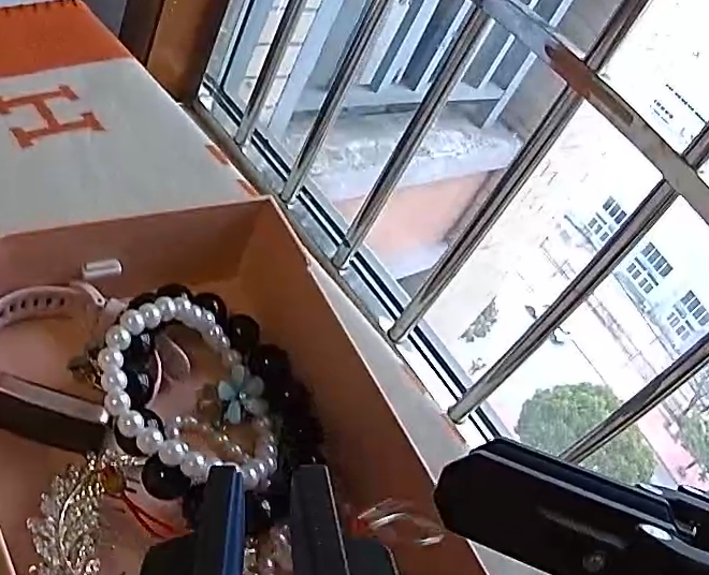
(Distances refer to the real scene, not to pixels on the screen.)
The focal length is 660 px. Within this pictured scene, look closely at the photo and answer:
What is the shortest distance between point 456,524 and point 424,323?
62.6cm

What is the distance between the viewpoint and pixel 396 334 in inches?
30.33

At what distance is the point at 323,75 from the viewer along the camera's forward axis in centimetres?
80.0

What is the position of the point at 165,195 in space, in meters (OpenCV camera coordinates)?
(-0.087, -0.044, 0.298)

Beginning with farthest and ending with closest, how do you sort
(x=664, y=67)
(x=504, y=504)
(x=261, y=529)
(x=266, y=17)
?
1. (x=266, y=17)
2. (x=664, y=67)
3. (x=261, y=529)
4. (x=504, y=504)

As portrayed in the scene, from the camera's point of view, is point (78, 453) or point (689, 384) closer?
point (78, 453)

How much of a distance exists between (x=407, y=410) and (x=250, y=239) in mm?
96

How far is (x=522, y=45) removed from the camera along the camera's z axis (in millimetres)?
563

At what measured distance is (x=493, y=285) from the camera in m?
0.674

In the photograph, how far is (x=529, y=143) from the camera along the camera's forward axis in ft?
1.927

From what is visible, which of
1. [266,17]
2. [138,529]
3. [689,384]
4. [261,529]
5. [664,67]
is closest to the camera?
[138,529]

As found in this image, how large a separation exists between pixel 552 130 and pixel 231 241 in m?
0.406

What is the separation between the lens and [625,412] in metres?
0.581

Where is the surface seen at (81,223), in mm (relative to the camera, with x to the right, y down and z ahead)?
(-90, -22, 205)

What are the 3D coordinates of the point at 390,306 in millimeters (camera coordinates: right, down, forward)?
(44, 23, 802)

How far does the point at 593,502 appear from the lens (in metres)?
0.126

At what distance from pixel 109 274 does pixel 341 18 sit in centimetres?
61.6

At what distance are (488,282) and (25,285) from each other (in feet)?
1.748

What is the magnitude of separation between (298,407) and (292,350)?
0.076ft

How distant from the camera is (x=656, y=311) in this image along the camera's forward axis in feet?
1.783

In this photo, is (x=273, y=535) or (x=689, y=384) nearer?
(x=273, y=535)

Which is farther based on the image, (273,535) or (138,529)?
(273,535)

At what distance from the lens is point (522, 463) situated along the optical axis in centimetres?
14.1
